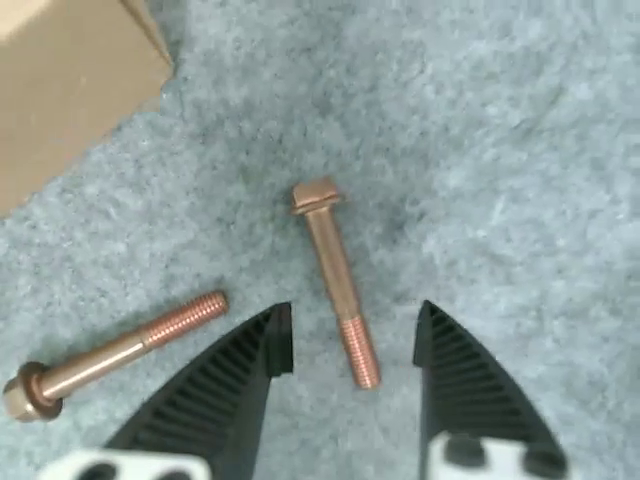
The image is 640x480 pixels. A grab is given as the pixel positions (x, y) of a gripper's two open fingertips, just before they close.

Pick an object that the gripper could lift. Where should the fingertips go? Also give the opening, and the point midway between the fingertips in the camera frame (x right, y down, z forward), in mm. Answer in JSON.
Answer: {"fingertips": [[292, 296], [385, 273]], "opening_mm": 34, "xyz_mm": [7, 16, 161]}

